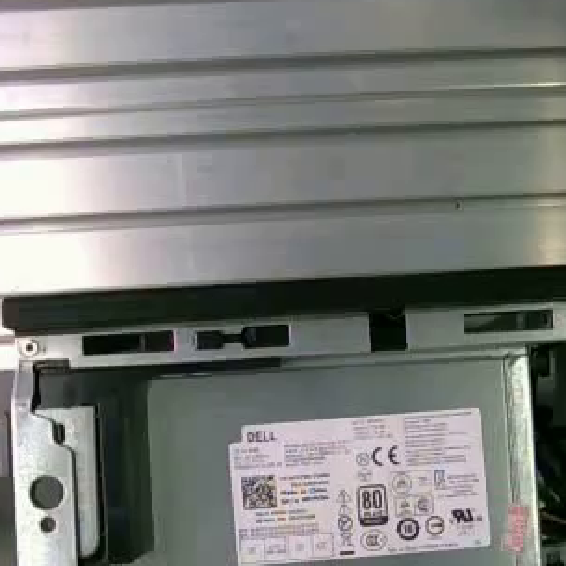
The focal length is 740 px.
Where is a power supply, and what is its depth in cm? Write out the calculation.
Position in the image: (333, 498)
Endpoints: (150, 503), (534, 477)
Size in the image = √((534 - 150)² + (503 - 477)²) = 385 px
Physical size ≈ 11.7 cm
Distance = focal length · physical size / size in the image = 740 · 11.7 / 385 = 22.5 cm
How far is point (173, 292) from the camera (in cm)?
21.3
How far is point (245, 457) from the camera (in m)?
0.222
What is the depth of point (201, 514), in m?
0.221
